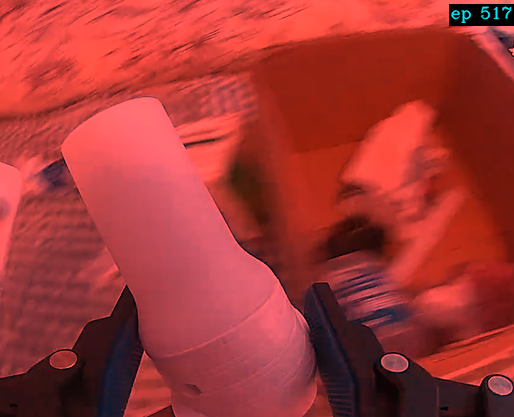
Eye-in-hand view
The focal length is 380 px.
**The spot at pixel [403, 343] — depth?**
222 mm

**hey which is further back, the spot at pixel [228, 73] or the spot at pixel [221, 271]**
the spot at pixel [228, 73]

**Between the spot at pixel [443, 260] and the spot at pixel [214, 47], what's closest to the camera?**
the spot at pixel [443, 260]

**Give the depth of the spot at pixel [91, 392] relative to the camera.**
67 mm

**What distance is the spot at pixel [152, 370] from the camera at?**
312 mm

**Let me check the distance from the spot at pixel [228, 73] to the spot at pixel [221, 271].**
475 mm

